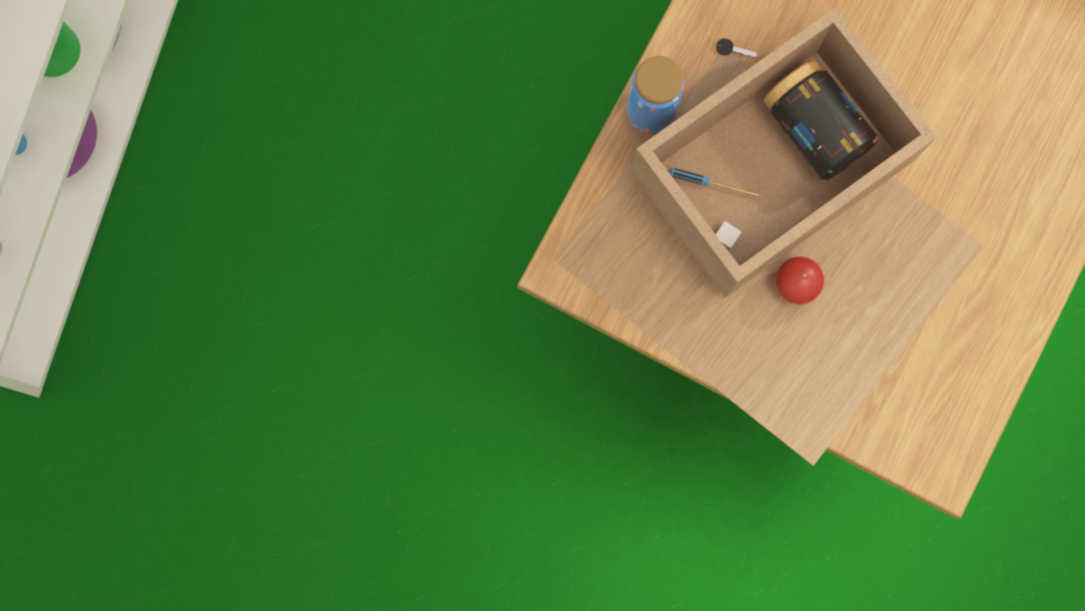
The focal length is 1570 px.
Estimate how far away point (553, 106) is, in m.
2.832
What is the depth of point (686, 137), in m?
1.955
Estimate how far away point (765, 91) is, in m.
2.016
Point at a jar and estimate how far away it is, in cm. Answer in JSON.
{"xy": [655, 94], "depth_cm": 187.3}
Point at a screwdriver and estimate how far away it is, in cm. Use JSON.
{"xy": [700, 180], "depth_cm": 198.6}
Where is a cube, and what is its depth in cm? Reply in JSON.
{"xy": [728, 235], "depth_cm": 196.2}
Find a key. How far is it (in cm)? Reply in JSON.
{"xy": [730, 48], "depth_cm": 202.4}
